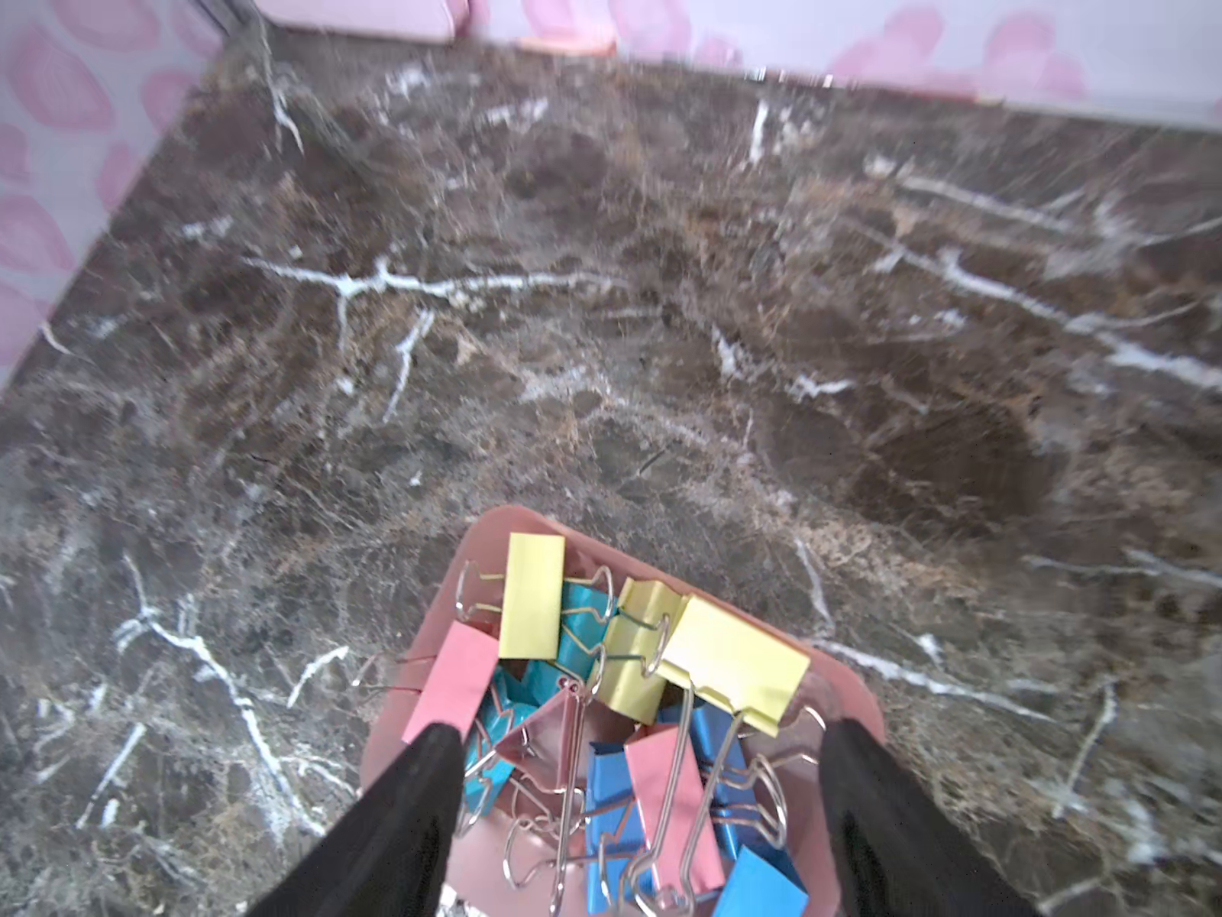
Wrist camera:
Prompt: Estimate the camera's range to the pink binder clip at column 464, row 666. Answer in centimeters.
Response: It's roughly 22.3 cm from the lens.

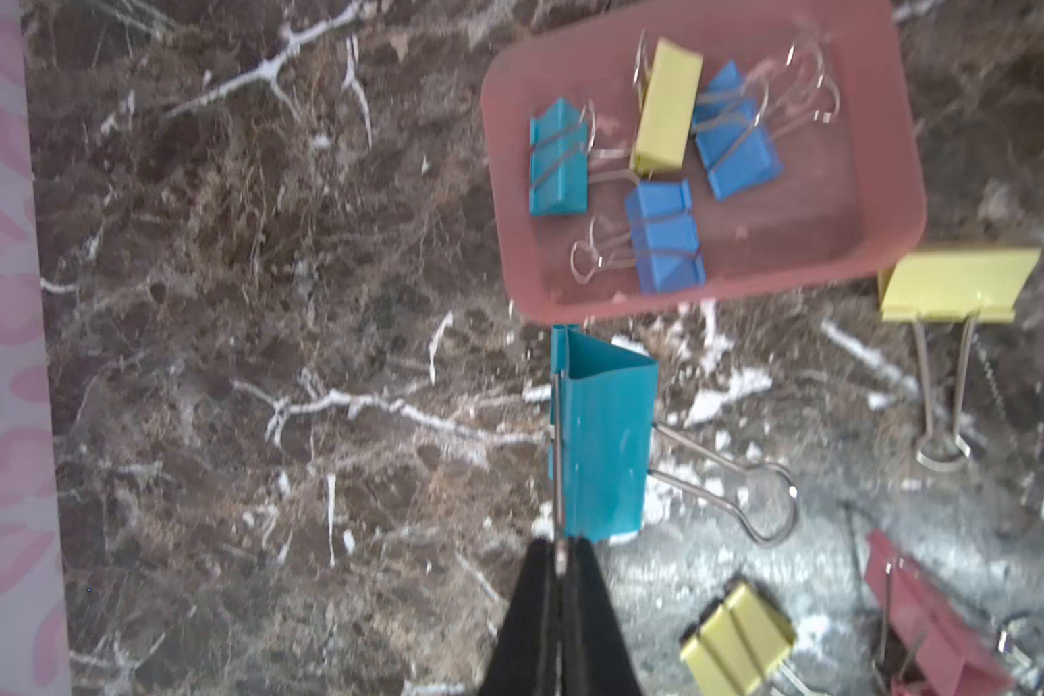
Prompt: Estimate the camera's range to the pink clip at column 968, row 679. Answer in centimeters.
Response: It's roughly 16.6 cm from the lens.

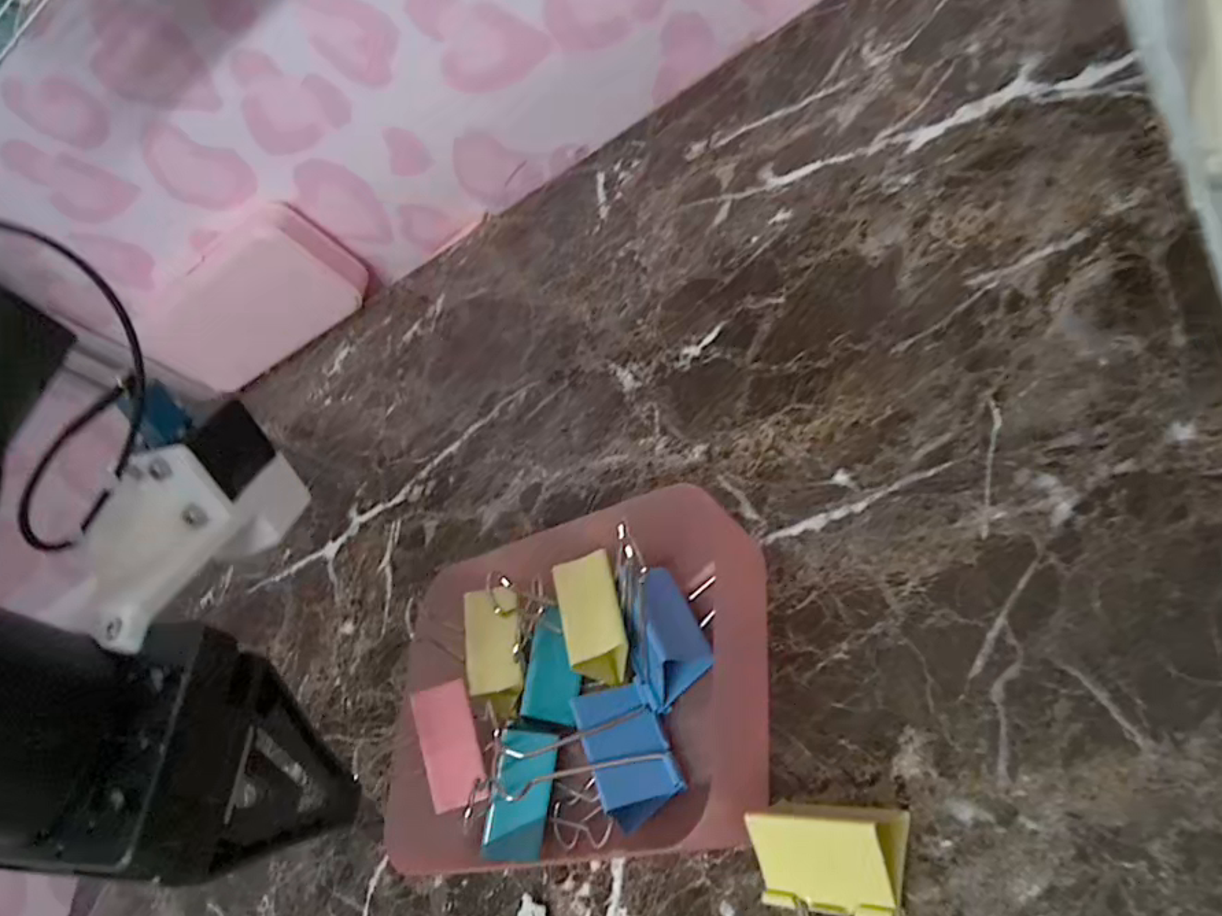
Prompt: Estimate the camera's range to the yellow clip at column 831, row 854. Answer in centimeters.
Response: It's roughly 30.0 cm from the lens.

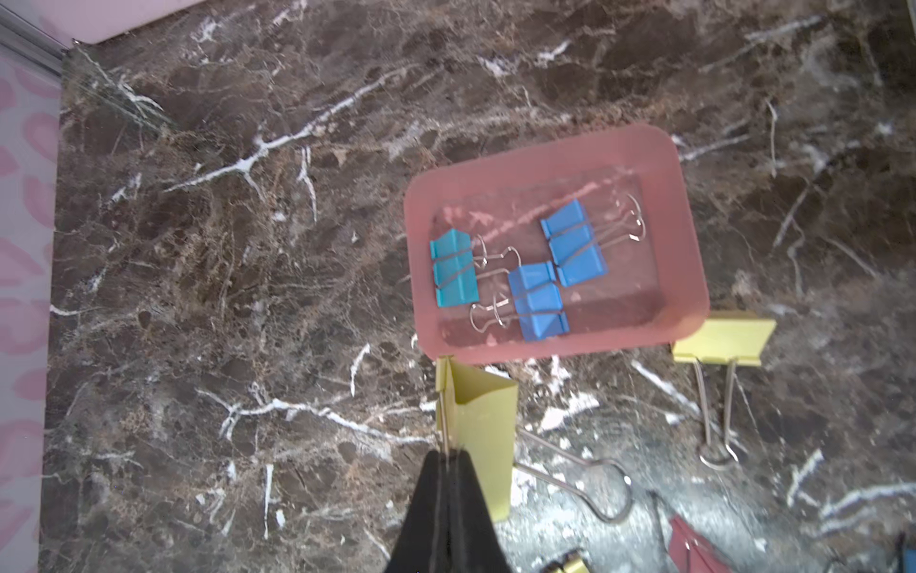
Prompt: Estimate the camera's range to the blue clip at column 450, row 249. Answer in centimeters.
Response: It's roughly 24.4 cm from the lens.

